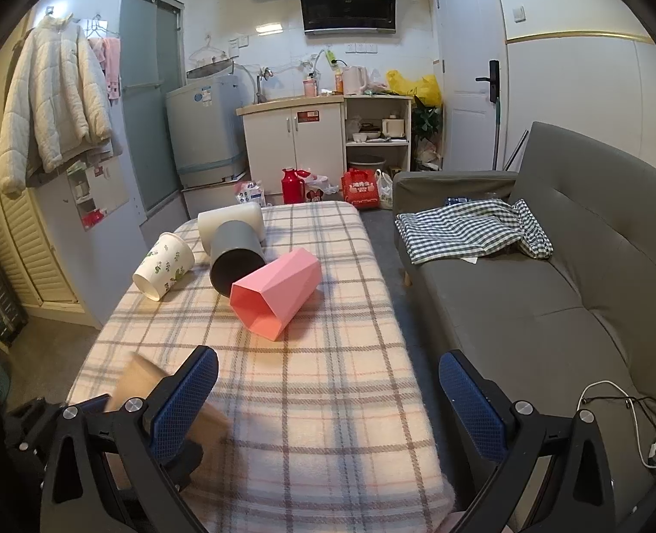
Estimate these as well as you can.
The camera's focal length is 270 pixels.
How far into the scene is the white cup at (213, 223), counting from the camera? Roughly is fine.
374 mm

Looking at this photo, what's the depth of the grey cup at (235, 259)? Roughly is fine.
304 mm

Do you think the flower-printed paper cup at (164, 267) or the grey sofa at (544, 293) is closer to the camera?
the flower-printed paper cup

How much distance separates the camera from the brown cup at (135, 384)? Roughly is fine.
113 mm

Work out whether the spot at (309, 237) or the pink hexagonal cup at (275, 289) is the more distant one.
the spot at (309, 237)

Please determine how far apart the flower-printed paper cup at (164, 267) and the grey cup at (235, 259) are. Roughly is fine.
113 mm

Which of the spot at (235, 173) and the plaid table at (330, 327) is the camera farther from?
the spot at (235, 173)

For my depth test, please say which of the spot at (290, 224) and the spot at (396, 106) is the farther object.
the spot at (396, 106)

